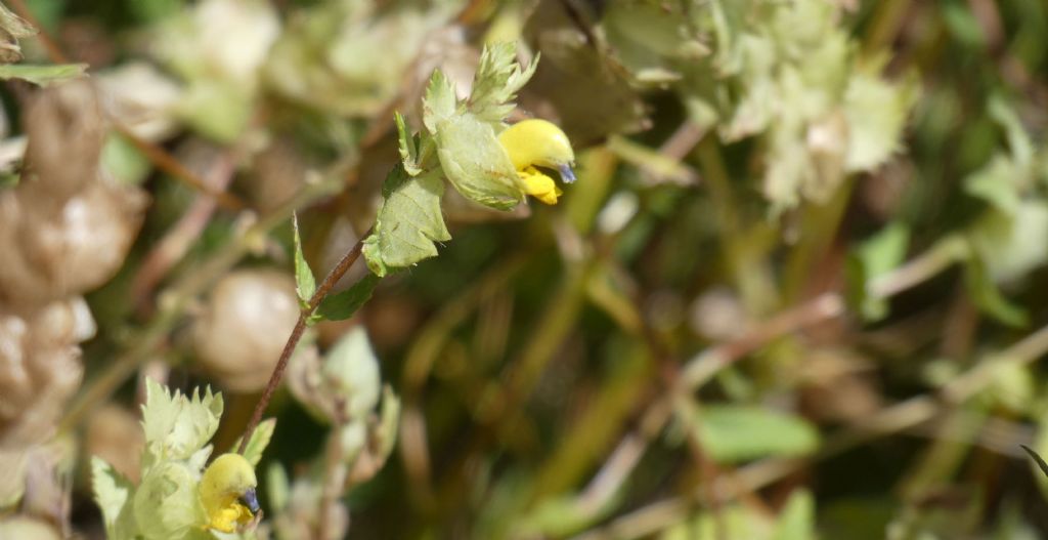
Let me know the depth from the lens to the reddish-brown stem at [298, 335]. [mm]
222
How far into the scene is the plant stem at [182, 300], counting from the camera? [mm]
311
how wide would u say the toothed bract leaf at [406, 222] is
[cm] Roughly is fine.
1
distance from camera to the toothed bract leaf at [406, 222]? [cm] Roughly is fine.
22
